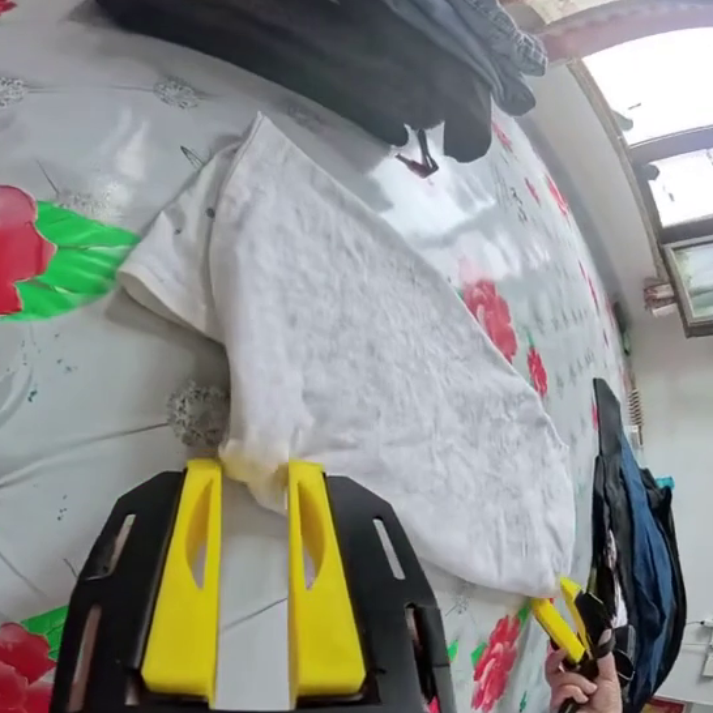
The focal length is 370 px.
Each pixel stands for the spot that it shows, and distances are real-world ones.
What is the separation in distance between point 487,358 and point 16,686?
1.429 feet

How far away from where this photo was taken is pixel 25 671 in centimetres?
6.6

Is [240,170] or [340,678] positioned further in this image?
[240,170]

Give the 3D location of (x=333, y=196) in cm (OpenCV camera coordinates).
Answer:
(-1.2, -12.2, 27.5)

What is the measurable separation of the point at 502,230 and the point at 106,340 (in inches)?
23.82

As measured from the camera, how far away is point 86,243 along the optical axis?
14.5 cm

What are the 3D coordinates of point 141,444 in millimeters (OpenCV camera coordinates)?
(-93, 35, 138)

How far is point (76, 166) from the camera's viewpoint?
0.493 feet

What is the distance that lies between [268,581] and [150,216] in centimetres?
20.6

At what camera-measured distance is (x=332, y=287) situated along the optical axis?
0.804ft

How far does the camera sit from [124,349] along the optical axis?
145 millimetres

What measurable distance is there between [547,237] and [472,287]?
627 mm

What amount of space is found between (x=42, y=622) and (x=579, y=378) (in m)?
0.920

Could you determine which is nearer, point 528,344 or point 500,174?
point 528,344

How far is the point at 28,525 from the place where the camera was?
0.305 feet

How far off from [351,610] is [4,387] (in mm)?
153

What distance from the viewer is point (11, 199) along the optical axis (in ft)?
0.399

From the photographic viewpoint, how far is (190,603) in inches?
2.24

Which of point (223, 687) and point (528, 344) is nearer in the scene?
point (223, 687)

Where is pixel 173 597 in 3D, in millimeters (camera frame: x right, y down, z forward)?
(-37, 49, 57)

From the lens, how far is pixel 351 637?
2.28 inches

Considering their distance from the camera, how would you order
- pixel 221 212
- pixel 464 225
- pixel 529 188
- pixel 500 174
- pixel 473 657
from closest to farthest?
1. pixel 221 212
2. pixel 473 657
3. pixel 464 225
4. pixel 500 174
5. pixel 529 188

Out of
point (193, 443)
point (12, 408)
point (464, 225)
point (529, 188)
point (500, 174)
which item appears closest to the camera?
point (12, 408)
